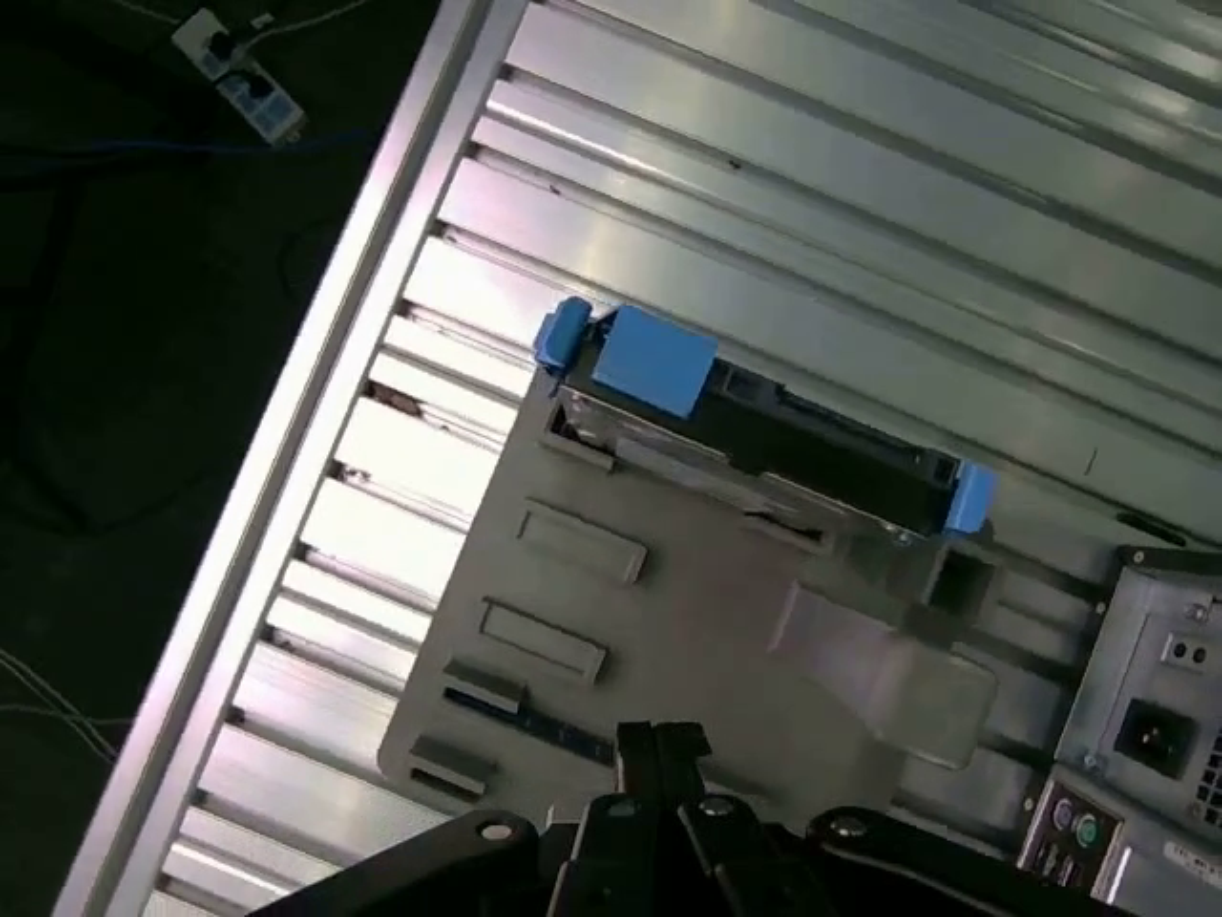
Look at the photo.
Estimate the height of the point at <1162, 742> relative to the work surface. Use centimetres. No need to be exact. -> approx. 4 centimeters
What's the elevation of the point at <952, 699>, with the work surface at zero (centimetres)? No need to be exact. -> approx. 15 centimeters
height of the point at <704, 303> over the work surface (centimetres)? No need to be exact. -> approx. 0 centimeters
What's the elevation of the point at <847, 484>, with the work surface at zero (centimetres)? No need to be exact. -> approx. 15 centimeters
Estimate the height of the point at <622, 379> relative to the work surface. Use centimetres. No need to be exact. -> approx. 16 centimeters
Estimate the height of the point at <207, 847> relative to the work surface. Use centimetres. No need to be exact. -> approx. 0 centimeters
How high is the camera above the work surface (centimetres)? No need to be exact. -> approx. 34 centimeters
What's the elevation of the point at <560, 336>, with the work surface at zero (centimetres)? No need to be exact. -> approx. 16 centimeters
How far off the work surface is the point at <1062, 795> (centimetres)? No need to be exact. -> approx. 2 centimeters
